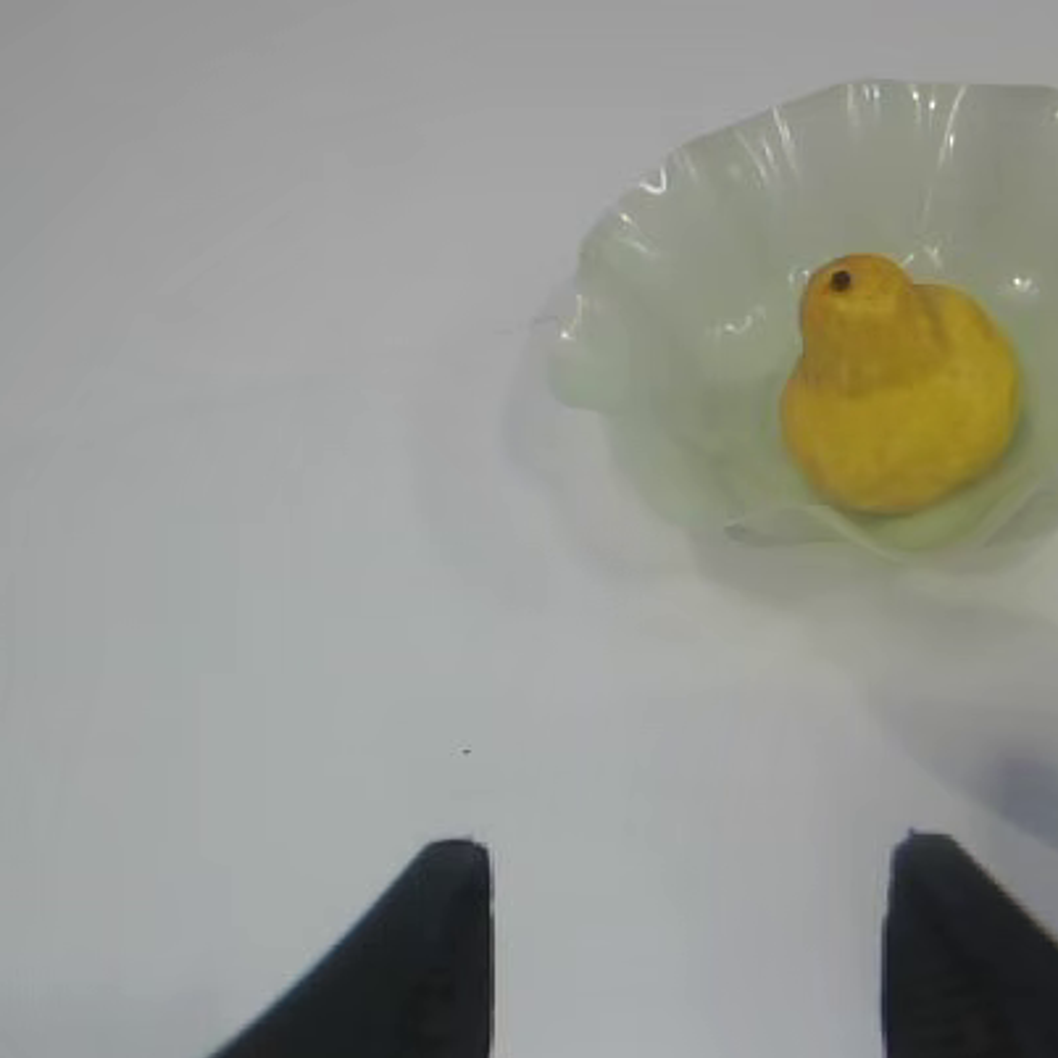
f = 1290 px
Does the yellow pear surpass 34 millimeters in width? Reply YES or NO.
YES

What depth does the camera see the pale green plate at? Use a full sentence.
The distance between the lens and the pale green plate is 465 millimeters.

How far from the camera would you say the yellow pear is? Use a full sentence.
The camera sees the yellow pear at a depth of 382 millimeters.

